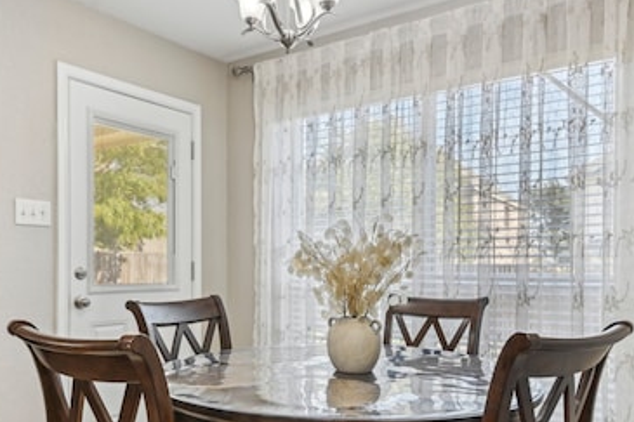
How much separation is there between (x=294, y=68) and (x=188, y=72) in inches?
27.0

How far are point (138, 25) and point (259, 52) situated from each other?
766 millimetres

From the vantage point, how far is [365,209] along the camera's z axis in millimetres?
3209

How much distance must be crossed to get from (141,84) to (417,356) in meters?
2.28

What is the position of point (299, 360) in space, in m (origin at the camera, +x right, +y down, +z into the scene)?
(-0.06, 0.54, 2.09)

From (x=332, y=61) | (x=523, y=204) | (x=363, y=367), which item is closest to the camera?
(x=363, y=367)

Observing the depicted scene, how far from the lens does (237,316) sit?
3.80 meters

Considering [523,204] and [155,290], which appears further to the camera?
[155,290]

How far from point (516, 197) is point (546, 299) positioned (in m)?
0.48

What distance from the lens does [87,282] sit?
10.0 ft

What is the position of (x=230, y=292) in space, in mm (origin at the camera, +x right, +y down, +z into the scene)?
(-573, 543, 3851)

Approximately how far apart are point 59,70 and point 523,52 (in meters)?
2.24

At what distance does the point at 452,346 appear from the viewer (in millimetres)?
2478

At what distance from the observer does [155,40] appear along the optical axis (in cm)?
357

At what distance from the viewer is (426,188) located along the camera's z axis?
3.02 m

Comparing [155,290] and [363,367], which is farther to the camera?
[155,290]

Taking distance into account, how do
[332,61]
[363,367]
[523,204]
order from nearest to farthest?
[363,367]
[523,204]
[332,61]

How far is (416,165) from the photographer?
10.0 ft

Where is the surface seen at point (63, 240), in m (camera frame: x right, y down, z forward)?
(-1.28, 0.15, 2.95)

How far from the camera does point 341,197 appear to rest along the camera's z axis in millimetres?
3321

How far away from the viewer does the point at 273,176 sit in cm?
361

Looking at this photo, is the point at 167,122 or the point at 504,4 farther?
the point at 167,122

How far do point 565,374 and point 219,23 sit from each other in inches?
110
